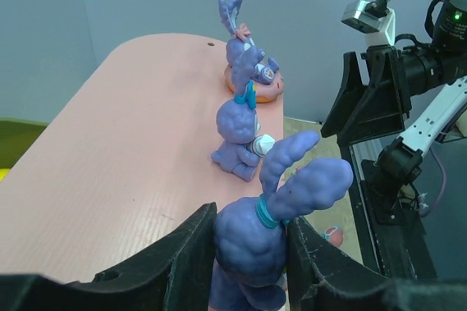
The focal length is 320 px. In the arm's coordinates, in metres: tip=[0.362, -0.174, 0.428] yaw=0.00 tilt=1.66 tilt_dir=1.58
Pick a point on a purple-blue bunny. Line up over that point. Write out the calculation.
Purple-blue bunny: pixel (238, 124)
Where the gripper would land: (250, 210)
Gap right in the picture: about -0.009 m
Gap up in the picture: about 0.079 m
Picture right, in the arm's axes = (cos(yaw), sin(yaw)) = (cos(0.00), sin(0.00)) = (1.000, 0.000)
Picture up, in the arm's axes = (-sin(yaw), cos(yaw)) = (0.000, 1.000)
Move = gap right * picture right + gap up * picture up = -0.009 * (1.000, 0.000) + 0.079 * (0.000, 1.000) = (-0.009, 0.079) m
Goal = tip + move = (0.362, -0.174) + (-0.009, 0.079) = (0.353, -0.095) m
Length of the move = sqrt((-0.009)^2 + 0.079^2) = 0.080 m
Lined up already (within 0.02 m)? 0.080 >= 0.02, so no
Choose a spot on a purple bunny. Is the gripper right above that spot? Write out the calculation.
Purple bunny: pixel (250, 225)
Where the gripper would land: (250, 210)
Gap right in the picture: about -0.001 m
Gap up in the picture: about -0.021 m
Picture right, in the arm's axes = (cos(yaw), sin(yaw)) = (cos(0.00), sin(0.00)) = (1.000, 0.000)
Picture up, in the arm's axes = (-sin(yaw), cos(yaw)) = (0.000, 1.000)
Move = gap right * picture right + gap up * picture up = -0.001 * (1.000, 0.000) + (-0.021) * (0.000, 1.000) = (-0.001, -0.021) m
Goal = tip + move = (0.362, -0.174) + (-0.001, -0.021) = (0.361, -0.195) m
Length of the move = sqrt((-0.001)^2 + (-0.021)^2) = 0.021 m
Lined up (within 0.02 m)? 0.021 >= 0.02, so no
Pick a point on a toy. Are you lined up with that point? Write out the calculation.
Toy: pixel (268, 83)
Where the gripper would land: (250, 210)
Gap right in the picture: about 0.017 m
Gap up in the picture: about 0.183 m
Picture right, in the arm's axes = (cos(yaw), sin(yaw)) = (cos(0.00), sin(0.00)) = (1.000, 0.000)
Picture up, in the arm's axes = (-sin(yaw), cos(yaw)) = (0.000, 1.000)
Move = gap right * picture right + gap up * picture up = 0.017 * (1.000, 0.000) + 0.183 * (0.000, 1.000) = (0.017, 0.183) m
Goal = tip + move = (0.362, -0.174) + (0.017, 0.183) = (0.379, 0.009) m
Length of the move = sqrt(0.017^2 + 0.183^2) = 0.184 m
Lined up (within 0.02 m)? 0.184 >= 0.02, so no
